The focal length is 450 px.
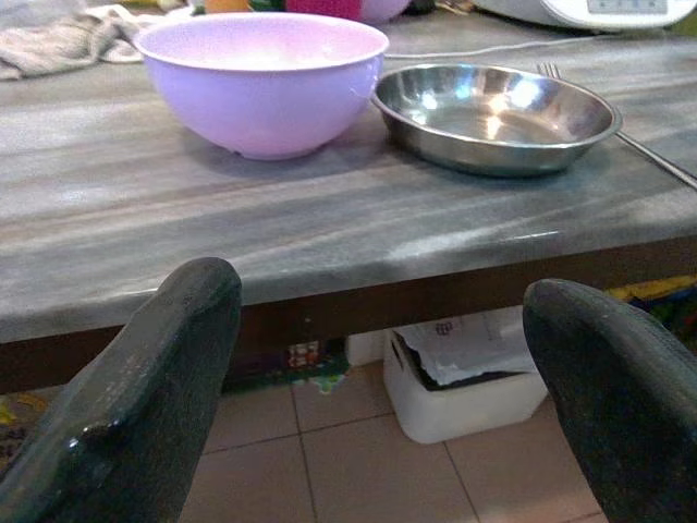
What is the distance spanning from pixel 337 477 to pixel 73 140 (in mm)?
730

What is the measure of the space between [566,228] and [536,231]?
1.8cm

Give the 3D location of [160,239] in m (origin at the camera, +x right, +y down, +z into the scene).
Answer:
(-0.096, -0.011, 0.222)

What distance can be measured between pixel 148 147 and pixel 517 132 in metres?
0.254

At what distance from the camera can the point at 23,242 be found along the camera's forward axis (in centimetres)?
21.7

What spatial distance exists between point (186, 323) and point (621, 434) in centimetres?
7.0

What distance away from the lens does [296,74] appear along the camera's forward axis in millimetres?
230

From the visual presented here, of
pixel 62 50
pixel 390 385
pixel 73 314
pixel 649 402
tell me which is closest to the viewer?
pixel 649 402

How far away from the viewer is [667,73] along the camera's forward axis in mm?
461

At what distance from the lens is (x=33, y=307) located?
18.4 cm

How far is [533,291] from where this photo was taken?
9.5cm

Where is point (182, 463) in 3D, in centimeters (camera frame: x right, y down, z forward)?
(-2.7, 3.3, 7.1)

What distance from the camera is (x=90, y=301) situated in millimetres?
188

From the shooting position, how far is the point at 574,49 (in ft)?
1.735

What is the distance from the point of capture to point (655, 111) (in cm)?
37.0

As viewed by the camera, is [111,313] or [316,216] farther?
[316,216]

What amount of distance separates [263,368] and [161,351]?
927 millimetres

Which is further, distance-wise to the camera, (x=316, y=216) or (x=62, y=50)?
(x=62, y=50)

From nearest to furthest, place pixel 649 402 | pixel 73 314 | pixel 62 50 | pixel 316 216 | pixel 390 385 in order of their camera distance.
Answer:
pixel 649 402 → pixel 73 314 → pixel 316 216 → pixel 62 50 → pixel 390 385

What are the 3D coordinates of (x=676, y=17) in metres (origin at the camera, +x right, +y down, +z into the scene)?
(0.416, -0.311, 0.568)

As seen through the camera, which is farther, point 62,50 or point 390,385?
point 390,385

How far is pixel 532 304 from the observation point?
95 millimetres

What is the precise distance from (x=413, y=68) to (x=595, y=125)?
13.1 centimetres
